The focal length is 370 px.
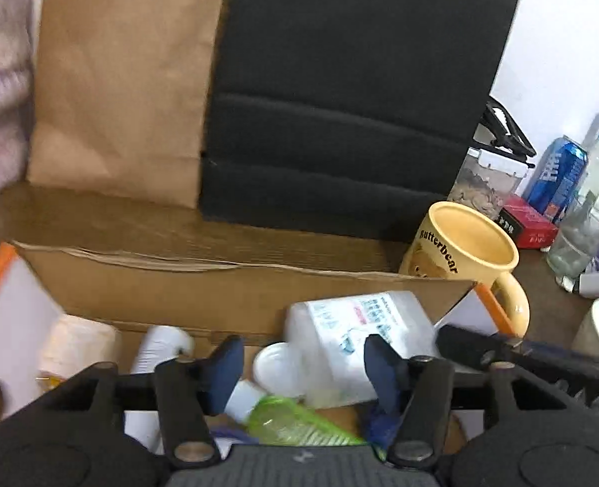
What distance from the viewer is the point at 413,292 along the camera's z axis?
0.251 m

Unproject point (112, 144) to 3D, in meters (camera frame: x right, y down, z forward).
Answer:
(-0.188, -0.099, 0.332)

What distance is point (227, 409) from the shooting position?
195 mm

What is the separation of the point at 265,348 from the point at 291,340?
2.1cm

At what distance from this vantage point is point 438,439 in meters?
0.062

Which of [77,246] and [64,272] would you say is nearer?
[64,272]

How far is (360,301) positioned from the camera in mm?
226

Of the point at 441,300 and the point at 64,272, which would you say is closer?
the point at 64,272

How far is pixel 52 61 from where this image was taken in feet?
0.953

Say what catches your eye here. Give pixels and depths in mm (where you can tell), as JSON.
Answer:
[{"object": "white cap", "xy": [275, 365], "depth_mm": 223}, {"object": "printed label", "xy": [357, 333]}, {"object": "paper cup", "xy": [77, 343], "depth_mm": 182}, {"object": "orange-rimmed box", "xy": [0, 316], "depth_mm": 158}, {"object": "white tube", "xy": [160, 348], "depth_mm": 202}]

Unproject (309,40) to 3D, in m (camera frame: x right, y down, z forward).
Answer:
(0.008, -0.167, 0.276)

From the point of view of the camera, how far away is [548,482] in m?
0.041

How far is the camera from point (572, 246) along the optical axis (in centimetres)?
43.6

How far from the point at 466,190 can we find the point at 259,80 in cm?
26.1

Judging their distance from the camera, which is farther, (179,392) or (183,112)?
(183,112)

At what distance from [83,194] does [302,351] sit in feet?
0.959

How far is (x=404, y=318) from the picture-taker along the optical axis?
0.722 feet

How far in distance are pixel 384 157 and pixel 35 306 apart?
0.320m
